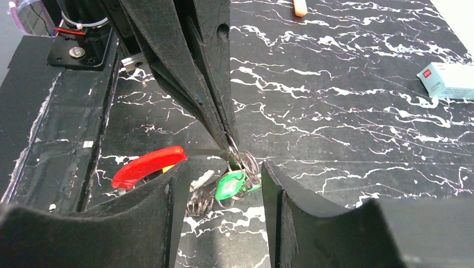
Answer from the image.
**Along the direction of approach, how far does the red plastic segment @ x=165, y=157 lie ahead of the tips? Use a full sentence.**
Looking down the gripper's axis, the fingertips are behind the red plastic segment @ x=165, y=157 by 0.7 inches.

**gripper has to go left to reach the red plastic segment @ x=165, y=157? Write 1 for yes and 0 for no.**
1

